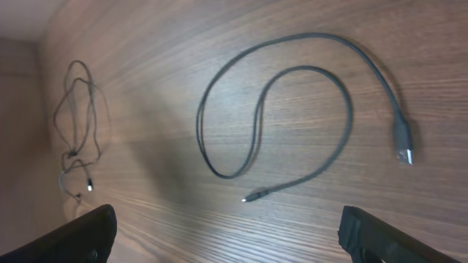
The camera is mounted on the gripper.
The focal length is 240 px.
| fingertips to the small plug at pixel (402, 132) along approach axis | 5 inches. |
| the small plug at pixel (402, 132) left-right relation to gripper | Right. |
